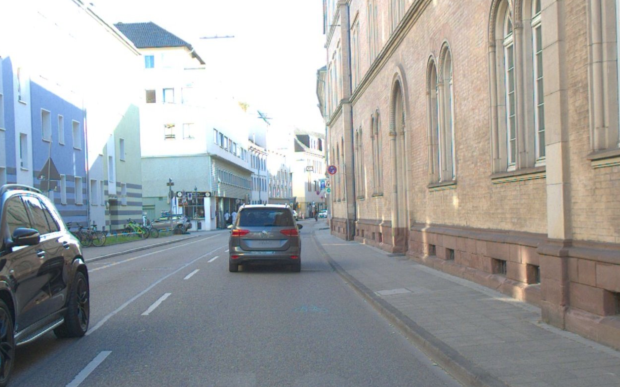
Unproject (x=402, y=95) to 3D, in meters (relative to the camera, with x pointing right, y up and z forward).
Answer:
(2.68, 2.72, 23.36)

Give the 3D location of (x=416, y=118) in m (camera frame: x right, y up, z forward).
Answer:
(2.69, 1.80, 20.24)

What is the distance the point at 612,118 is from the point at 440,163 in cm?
1026

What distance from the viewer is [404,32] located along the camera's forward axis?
21.4 meters

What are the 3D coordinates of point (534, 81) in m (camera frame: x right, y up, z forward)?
(3.25, 1.54, 11.65)

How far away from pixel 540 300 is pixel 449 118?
6.97m

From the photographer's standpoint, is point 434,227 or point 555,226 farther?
point 434,227

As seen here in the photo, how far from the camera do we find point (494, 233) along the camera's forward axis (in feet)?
43.6

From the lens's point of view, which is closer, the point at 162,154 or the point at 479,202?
the point at 479,202

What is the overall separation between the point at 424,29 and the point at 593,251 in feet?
37.4

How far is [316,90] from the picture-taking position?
80119 mm

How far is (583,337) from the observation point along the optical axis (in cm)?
822

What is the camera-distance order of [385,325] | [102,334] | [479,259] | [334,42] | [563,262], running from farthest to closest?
[334,42] > [479,259] > [385,325] > [102,334] > [563,262]

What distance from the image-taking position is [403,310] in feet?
36.5

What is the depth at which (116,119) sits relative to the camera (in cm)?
4944

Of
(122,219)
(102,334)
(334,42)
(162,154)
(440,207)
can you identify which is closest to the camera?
(102,334)

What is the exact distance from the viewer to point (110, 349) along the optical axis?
8.72m

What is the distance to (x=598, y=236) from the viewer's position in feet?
27.3

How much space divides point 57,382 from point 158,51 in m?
65.2

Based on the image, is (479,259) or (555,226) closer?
(555,226)

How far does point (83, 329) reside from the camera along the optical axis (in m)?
9.69

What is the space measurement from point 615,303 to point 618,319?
0.83 ft

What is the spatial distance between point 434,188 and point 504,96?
207 inches
